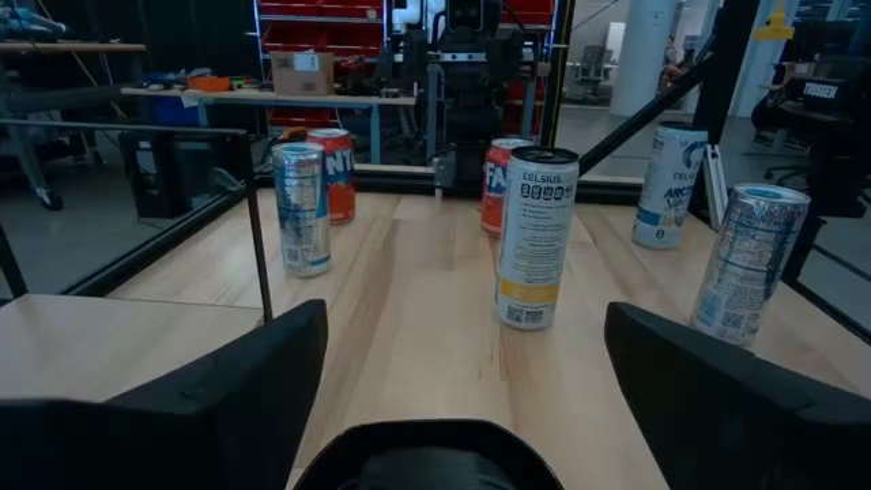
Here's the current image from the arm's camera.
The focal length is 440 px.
1. Is the blue-tab can located at <297, 157> slimmer than 20 mm?
No.
2. Going by the photo, to move the white can located at <678, 142> to where the blue-tab can located at <297, 157> is, would you go right or left?
left
